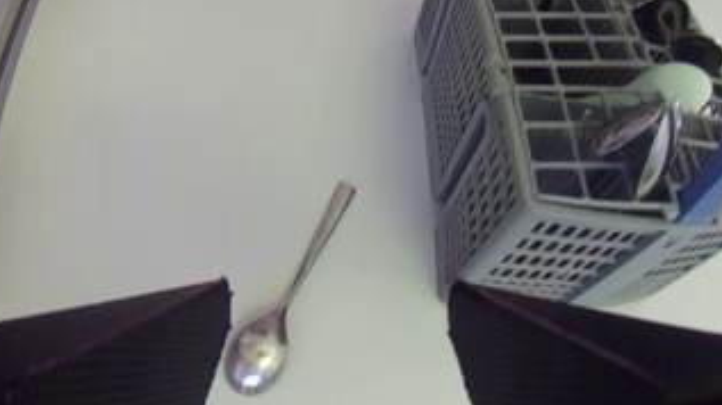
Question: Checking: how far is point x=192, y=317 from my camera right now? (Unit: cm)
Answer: Approximately 9.4 centimetres

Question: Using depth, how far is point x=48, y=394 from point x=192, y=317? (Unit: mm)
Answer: Approximately 44 millimetres

